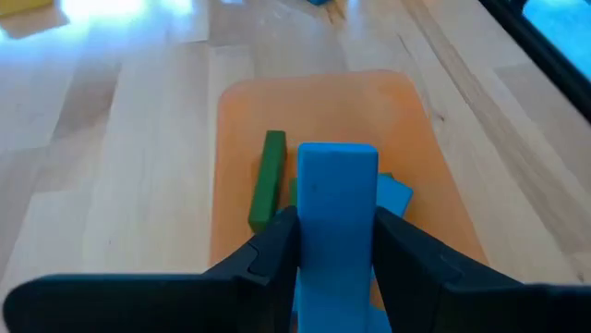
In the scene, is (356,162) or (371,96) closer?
(356,162)

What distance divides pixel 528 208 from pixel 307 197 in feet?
0.686

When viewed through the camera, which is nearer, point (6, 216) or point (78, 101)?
point (6, 216)

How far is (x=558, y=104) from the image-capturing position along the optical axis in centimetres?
26.9

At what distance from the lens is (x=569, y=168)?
0.233 m

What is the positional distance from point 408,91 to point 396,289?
243 millimetres

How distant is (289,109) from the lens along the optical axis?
0.274 meters

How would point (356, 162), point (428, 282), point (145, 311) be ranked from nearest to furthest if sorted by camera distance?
1. point (145, 311)
2. point (428, 282)
3. point (356, 162)

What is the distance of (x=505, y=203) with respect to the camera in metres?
0.219

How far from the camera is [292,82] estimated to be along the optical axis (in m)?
0.293

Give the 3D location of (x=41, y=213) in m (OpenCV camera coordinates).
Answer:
(-0.197, 0.033, 0.226)

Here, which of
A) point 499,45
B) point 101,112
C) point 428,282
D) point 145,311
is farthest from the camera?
point 499,45

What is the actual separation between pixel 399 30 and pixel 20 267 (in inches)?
15.67

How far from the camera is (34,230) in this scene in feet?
0.718

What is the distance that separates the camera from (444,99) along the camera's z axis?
276 millimetres

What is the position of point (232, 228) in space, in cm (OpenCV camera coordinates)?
(-4.8, 4.2, 21.5)

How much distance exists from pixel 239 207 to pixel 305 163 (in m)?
0.145

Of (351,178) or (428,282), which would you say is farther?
(351,178)

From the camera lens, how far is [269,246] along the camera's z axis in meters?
0.072

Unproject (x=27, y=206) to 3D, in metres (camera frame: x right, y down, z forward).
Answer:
(-0.211, 0.029, 0.230)

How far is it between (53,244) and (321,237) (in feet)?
0.729

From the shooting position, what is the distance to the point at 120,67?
31.4 centimetres

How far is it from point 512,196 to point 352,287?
0.632 ft
